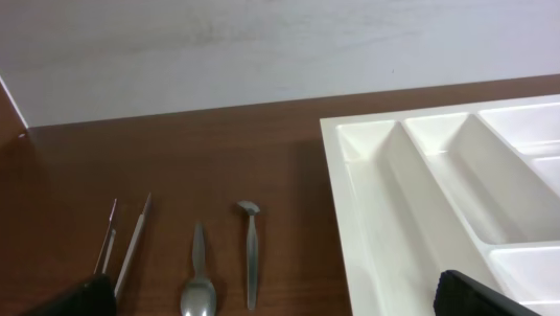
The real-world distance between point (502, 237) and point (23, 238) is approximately fifty centimetres.
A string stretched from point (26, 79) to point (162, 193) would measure forty-two centimetres.
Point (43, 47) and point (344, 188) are fifty-nine centimetres apart.
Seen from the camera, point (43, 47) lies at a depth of fifty-nine centimetres.
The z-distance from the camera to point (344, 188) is thirty-one centimetres.
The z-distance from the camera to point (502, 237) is thirty centimetres.
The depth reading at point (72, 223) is thirty-nine centimetres.
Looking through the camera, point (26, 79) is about sixty-two centimetres away.
